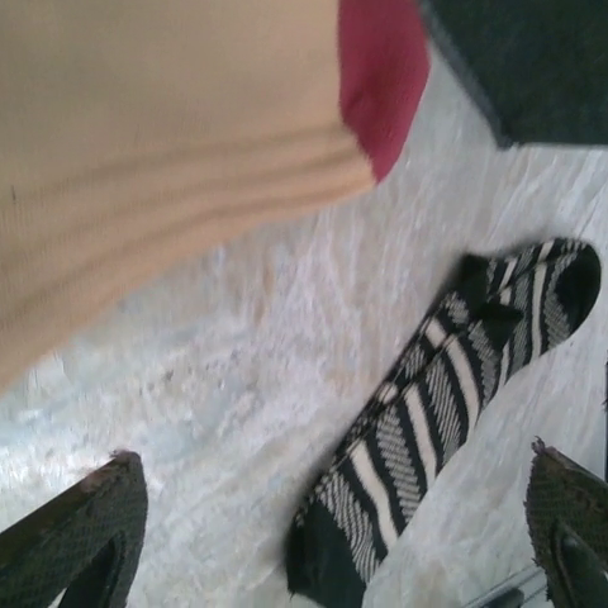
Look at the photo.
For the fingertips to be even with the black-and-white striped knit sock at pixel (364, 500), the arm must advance 0.106 meters.
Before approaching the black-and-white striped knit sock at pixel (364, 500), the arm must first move 0.015 meters right and 0.128 meters down.
